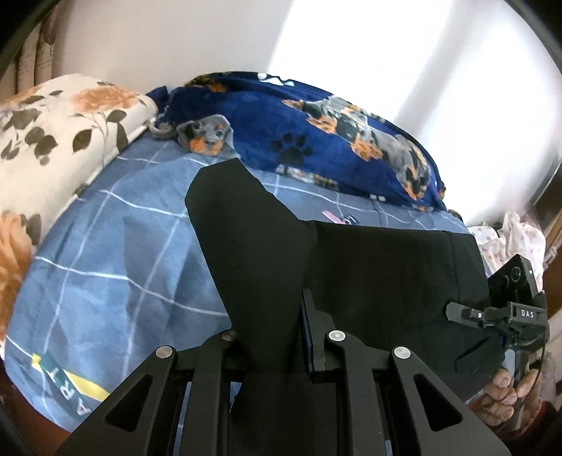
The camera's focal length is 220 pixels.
Find the distance between the blue checked bedsheet @ (x=116, y=267) and the camera. Report lengths in mm. Number only. Answer: 176
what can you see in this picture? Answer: a bed with a blue checked sheet, a navy patterned cloth, a cream floral cloth, some black fabric, black gripper parts and a hand.
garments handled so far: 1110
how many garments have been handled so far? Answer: 1110 garments
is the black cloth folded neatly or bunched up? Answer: bunched up, not folded
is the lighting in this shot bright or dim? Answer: bright
